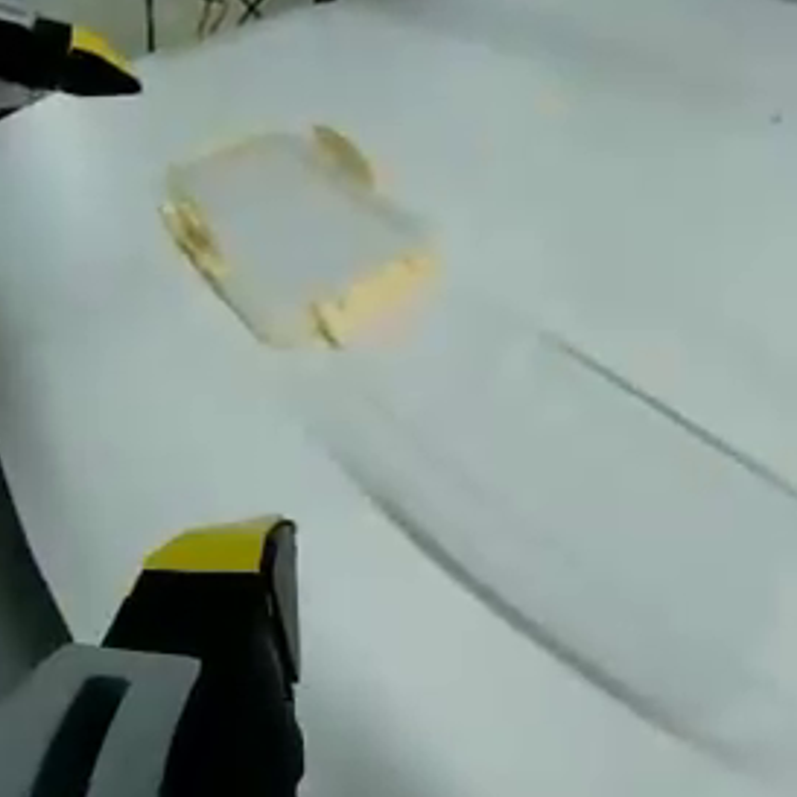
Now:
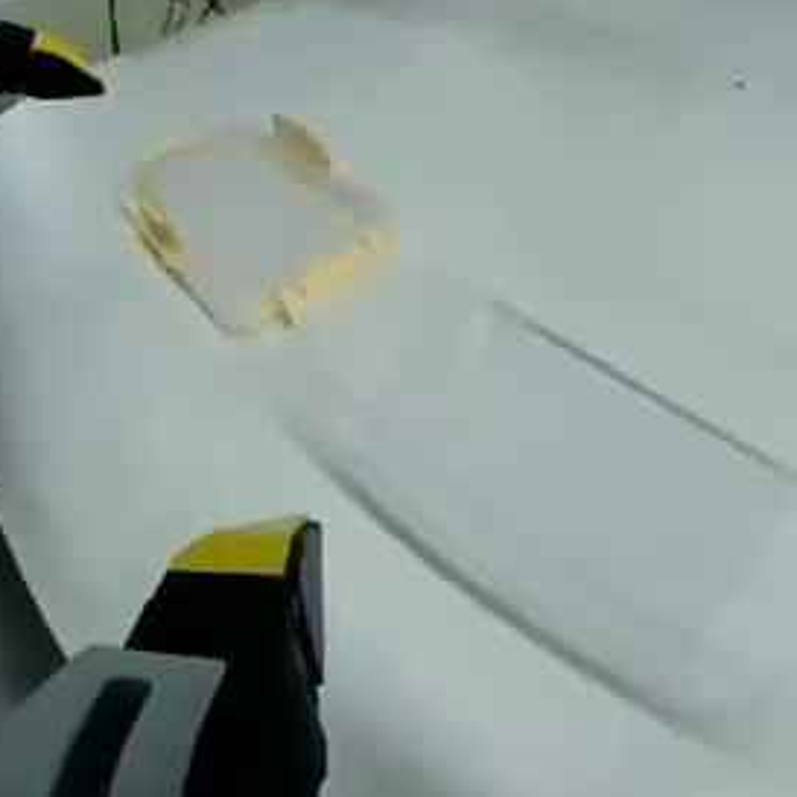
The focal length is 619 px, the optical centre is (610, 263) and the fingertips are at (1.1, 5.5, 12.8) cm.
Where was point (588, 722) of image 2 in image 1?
[612, 746]
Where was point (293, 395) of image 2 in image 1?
[331, 411]
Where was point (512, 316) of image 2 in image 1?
[553, 341]
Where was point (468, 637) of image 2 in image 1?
[497, 659]
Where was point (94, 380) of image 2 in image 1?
[126, 385]
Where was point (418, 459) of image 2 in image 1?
[456, 481]
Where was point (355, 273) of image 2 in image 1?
[397, 290]
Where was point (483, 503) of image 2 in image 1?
[519, 527]
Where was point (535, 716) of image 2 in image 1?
[560, 739]
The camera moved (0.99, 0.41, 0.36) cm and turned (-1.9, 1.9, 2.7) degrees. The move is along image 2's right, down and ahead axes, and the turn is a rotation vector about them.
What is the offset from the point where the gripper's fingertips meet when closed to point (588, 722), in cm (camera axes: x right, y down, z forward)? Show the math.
Same point in image 1: (612, 746)
Lens distortion: too large to triangulate
Estimated depth ≈ 14.8 cm
Right of the camera ≈ -0.7 cm
Down from the camera ≈ 13.8 cm
From the fingertips = (right, down, depth) - fingertips = (-0.7, 13.8, 14.8) - (1.1, 5.5, 12.8) = (-1.8, 8.3, 2.0) cm
Between the fingers? no
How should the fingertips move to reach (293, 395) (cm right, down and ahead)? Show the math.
Same point in image 1: (331, 411)
Lens distortion: too large to triangulate
Estimated depth ≈ 22.1 cm
Right of the camera ≈ -12.7 cm
Down from the camera ≈ 5.3 cm
From the fingertips = (right, down, depth) - fingertips = (-12.7, 5.3, 22.1) - (1.1, 5.5, 12.8) = (-13.8, -0.2, 9.3) cm
Between the fingers? no
